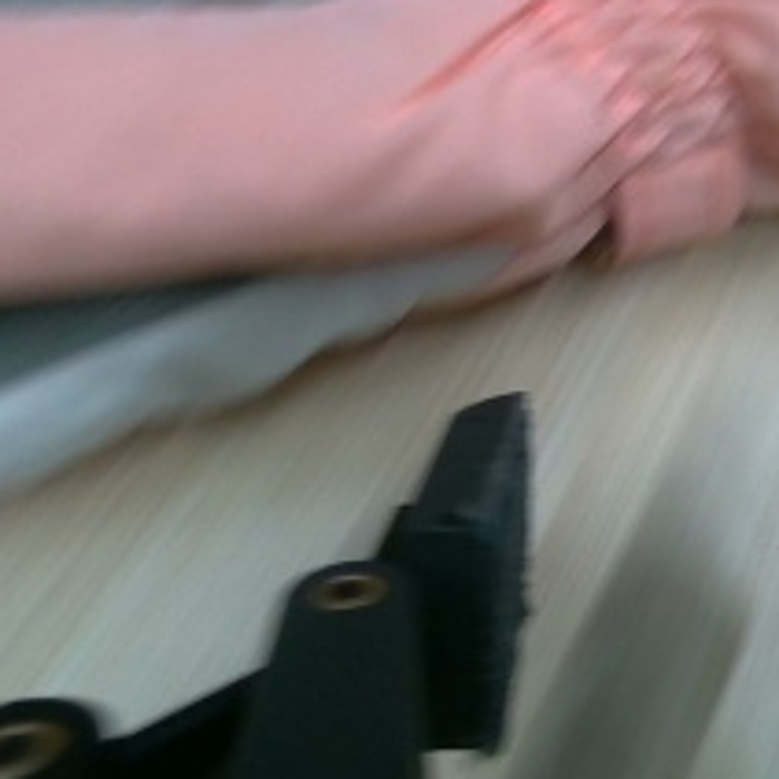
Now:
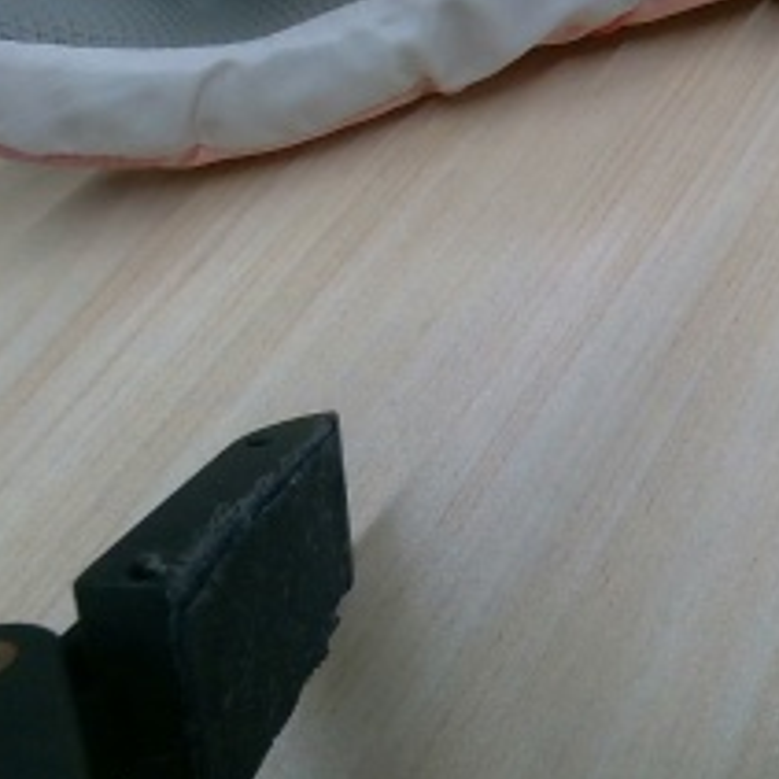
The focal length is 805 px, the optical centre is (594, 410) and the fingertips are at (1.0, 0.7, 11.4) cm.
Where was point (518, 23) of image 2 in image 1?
[263, 361]
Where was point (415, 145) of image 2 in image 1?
[156, 467]
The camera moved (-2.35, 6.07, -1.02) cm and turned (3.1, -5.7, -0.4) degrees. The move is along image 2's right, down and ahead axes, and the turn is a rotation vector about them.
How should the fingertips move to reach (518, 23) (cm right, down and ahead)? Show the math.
Same point in image 1: (263, 361)
Lens distortion: small
Corrected for the turn = (263, 361) rotated by (-3.1, 5.7, 0.4) degrees = (354, 404)
Parallax in y = 404 - 23 = 381 px
Pixels from centre = 404 - 410 = -6 px
Depth = (focal length * move down - pixels from centre * move ahead) / parallax = (805 * 6.07 - (-6) * (-1.02)) / 381 = (4886.35 - 6.12) / 381 = 4880.23 / 381 = 12.8 cm
Right of the camera = (x - centre x) * depth / focal length = (518 - 594) * 12.8 / 805 = -1.2 cm
Down from the camera = (y - centre y) * depth / focal length = (23 - 410) * 12.8 / 805 = -6.2 cm
Offset = (right, down, depth) - fingertips = (-1.2, -6.2, 12.8) - (1.0, 0.7, 11.4) = (-2.2, -6.9, 1.4) cm
Between the fingers? no
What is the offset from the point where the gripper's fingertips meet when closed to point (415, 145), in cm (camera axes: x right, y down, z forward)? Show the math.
Same point in image 1: (156, 467)
Lens distortion: small
Corrected for the turn = (156, 467) rotated by (-3.1, 5.7, 0.4) degrees = (252, 505)
Parallax in y = 505 - 145 = 360 px
Pixels from centre = 505 - 410 = 95 px
Depth = (focal length * move down - pixels from centre * move ahead) / parallax = (805 * 6.07 - 95 * (-1.02)) / 360 = (4886.35 - (-96.9)) / 360 = 4983.25 / 360 = 13.8 cm
Right of the camera = (x - centre x) * depth / focal length = (415 - 594) * 13.8 / 805 = -3.1 cm
Down from the camera = (y - centre y) * depth / focal length = (145 - 410) * 13.8 / 805 = -4.5 cm
Offset = (right, down, depth) - fingertips = (-3.1, -4.5, 13.8) - (1.0, 0.7, 11.4) = (-4.1, -5.2, 2.4) cm
Between the fingers? no
